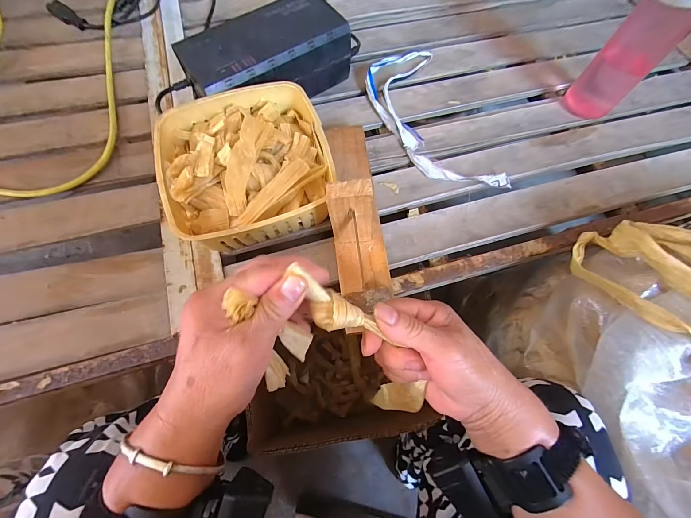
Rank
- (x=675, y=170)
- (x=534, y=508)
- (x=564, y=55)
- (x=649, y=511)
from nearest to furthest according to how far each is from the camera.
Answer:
(x=534, y=508), (x=649, y=511), (x=675, y=170), (x=564, y=55)

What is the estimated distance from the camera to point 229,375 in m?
0.185

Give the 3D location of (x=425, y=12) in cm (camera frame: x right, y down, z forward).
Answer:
(14.5, -44.4, 56.0)

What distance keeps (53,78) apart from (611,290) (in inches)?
32.24

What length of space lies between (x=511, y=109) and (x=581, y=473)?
47.6 centimetres

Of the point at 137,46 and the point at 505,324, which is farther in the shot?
the point at 137,46

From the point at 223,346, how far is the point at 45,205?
0.395 metres

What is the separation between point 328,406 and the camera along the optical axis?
2.038 ft

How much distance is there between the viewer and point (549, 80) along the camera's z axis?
50.3 centimetres

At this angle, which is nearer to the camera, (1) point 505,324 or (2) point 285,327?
(2) point 285,327

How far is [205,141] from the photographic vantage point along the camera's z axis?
36.4 cm

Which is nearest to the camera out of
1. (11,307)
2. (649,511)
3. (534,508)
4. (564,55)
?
(534,508)

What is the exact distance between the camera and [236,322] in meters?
0.191

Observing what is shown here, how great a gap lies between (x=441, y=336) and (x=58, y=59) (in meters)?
0.701

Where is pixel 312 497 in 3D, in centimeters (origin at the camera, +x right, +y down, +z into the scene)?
(-6.4, 45.8, 59.7)

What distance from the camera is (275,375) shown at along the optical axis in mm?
231

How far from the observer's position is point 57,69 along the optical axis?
492 millimetres

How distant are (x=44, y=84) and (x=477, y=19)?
2.370 feet

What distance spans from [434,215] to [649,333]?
0.800 feet

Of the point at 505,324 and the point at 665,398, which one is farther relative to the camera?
the point at 505,324

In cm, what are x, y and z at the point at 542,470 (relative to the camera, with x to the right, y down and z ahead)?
(13.6, 14.6, 21.4)

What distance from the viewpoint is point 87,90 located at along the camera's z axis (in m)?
0.482

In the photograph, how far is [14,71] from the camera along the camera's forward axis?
18.77 inches
